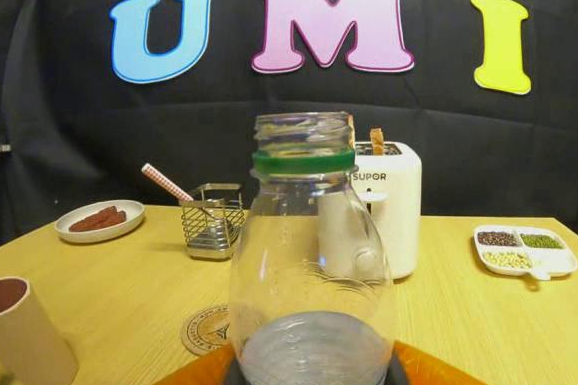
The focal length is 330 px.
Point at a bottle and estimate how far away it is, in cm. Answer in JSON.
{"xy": [312, 313], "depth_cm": 9.1}
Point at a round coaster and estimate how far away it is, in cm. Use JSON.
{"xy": [205, 328], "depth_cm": 28.4}
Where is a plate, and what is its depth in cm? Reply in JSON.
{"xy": [134, 208], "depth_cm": 64.4}
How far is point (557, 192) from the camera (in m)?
0.668
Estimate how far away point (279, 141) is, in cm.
8.7
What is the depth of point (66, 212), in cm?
85.1
